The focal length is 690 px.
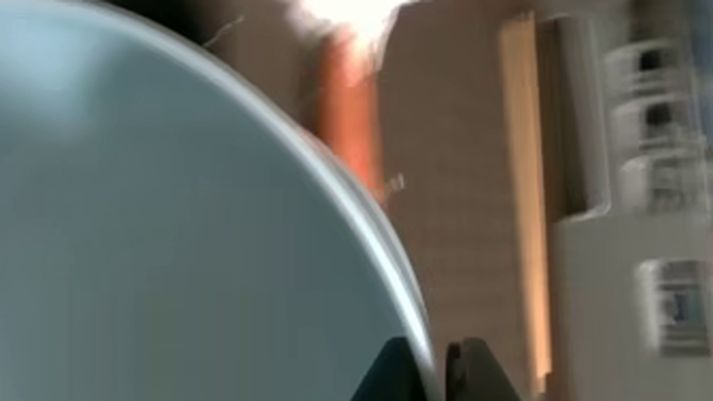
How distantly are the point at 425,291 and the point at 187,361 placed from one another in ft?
0.69

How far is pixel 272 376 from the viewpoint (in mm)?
133

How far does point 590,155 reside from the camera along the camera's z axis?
473mm

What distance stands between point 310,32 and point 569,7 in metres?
0.27

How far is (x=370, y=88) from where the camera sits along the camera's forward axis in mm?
302

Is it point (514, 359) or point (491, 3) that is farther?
point (491, 3)

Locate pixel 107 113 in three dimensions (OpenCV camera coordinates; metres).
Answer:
(-0.042, -0.015, 0.123)

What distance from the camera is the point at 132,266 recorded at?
0.14 meters

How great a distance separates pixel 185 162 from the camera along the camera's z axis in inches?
4.99

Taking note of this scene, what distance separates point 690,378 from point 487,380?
418 millimetres

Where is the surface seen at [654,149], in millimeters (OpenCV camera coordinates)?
(205, -34, 453)

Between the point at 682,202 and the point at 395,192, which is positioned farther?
the point at 682,202

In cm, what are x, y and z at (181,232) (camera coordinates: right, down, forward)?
(-3.2, 0.5, 13.3)

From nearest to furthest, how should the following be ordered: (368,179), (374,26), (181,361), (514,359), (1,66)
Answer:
1. (1,66)
2. (181,361)
3. (368,179)
4. (374,26)
5. (514,359)

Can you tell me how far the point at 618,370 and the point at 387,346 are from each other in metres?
0.42

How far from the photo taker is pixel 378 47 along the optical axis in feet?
1.06

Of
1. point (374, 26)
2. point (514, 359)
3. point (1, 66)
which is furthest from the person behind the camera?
point (514, 359)

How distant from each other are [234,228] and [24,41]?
4.6 cm

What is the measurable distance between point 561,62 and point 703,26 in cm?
17.8

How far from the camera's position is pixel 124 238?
0.14 metres

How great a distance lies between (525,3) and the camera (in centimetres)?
47.6

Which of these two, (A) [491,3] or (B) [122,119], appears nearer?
(B) [122,119]

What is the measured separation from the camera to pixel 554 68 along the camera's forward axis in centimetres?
49.5
